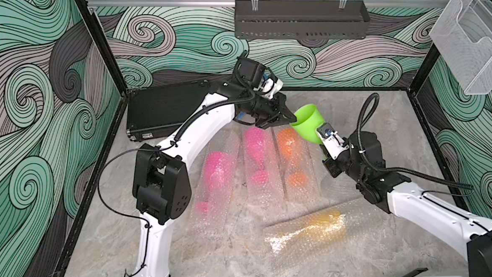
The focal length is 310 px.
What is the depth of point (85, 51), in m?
1.014
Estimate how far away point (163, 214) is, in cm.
54.3
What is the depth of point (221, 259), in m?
0.823
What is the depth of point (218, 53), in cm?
116.0
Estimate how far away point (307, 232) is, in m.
0.786
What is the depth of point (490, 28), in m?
0.841
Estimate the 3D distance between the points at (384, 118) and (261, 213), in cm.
59.0
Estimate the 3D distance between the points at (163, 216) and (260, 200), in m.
0.429
